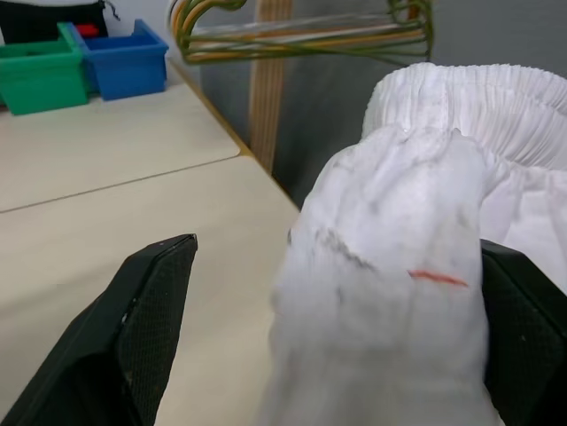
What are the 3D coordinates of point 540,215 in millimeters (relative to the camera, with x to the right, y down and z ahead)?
(78, 1, 103)

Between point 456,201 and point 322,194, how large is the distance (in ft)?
0.104

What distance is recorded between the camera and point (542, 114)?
11.7cm

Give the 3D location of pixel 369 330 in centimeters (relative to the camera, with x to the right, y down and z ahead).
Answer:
(1.9, 2.4, 7.2)

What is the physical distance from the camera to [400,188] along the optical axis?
0.083 meters

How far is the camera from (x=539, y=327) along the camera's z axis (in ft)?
0.201

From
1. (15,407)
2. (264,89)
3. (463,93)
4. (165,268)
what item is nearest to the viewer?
(15,407)

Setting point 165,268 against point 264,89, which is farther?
point 264,89

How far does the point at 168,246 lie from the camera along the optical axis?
8.6cm

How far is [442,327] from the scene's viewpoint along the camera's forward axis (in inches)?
2.74

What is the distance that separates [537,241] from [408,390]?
63mm

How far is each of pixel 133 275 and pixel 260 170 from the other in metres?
0.406

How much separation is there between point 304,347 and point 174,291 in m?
0.033

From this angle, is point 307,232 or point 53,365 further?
point 307,232

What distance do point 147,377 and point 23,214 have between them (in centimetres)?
40.4

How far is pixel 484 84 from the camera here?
123 mm

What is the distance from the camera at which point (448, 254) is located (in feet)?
0.244

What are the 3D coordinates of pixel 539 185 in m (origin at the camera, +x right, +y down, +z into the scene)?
(0.080, -0.008, 0.107)

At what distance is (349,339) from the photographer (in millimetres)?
73

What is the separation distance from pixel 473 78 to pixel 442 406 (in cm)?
11.0

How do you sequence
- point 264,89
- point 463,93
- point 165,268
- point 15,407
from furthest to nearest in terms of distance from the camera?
point 264,89 → point 463,93 → point 165,268 → point 15,407

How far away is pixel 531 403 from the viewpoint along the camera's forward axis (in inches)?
2.49

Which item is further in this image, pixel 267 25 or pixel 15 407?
pixel 267 25
